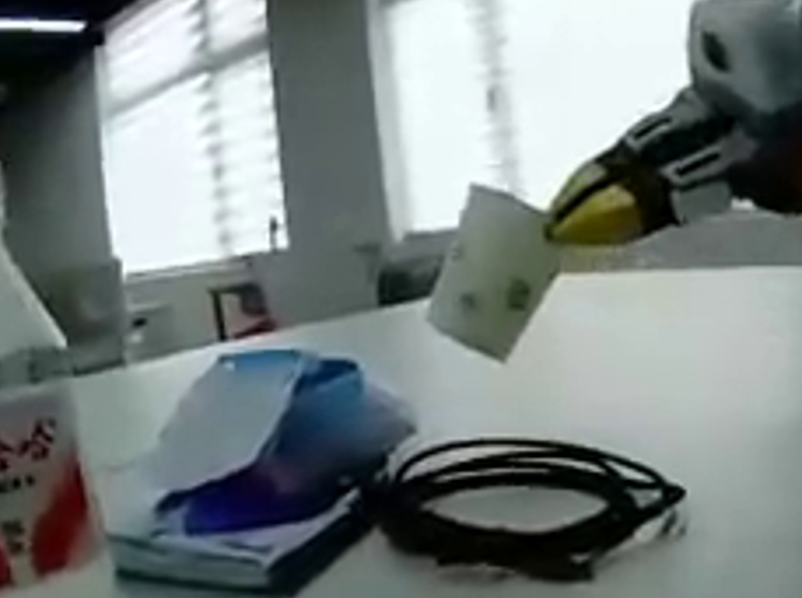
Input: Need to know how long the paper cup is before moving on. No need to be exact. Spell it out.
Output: Eight centimetres
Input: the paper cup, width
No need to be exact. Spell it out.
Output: Six centimetres
